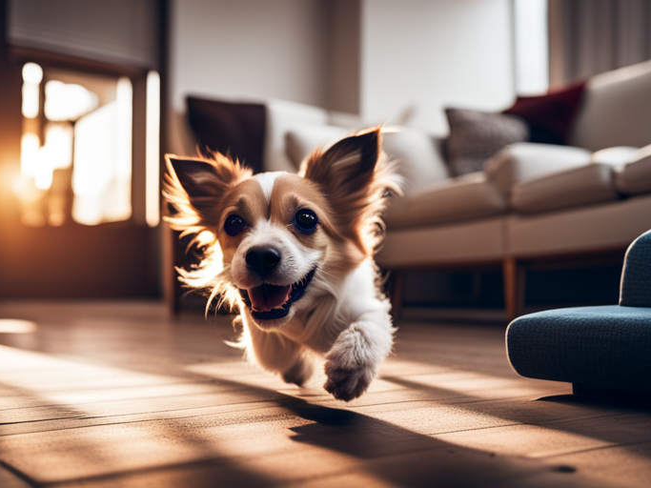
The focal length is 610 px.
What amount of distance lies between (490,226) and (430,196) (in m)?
0.36

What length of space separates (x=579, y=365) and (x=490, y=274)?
2965 mm

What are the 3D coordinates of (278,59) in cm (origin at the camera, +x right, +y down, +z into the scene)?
(-48, -189, 623)

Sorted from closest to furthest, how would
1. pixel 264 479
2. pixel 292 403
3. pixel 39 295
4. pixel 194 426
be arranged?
1. pixel 264 479
2. pixel 194 426
3. pixel 292 403
4. pixel 39 295

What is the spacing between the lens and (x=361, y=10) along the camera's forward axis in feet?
19.1

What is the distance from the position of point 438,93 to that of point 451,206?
3.52m

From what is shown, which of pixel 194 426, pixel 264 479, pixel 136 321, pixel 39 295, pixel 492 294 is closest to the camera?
pixel 264 479

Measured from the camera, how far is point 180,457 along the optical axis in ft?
2.39

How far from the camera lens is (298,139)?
3.18 m

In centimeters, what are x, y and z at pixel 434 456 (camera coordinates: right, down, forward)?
(13, 25, 72)

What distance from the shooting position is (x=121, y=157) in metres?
5.92

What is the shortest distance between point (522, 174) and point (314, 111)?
1551 millimetres

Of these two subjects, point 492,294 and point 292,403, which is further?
point 492,294

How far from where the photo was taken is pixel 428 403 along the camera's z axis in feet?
3.52

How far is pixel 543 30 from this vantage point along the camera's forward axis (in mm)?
6017

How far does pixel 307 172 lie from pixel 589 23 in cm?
505

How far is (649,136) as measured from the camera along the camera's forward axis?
3.29 m

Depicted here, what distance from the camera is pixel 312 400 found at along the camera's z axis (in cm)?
115

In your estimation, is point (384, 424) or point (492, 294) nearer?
point (384, 424)

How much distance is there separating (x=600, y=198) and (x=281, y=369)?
1678 mm

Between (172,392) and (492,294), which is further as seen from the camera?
(492,294)

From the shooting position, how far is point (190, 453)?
747mm

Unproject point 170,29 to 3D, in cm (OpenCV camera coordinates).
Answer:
(-146, -202, 570)
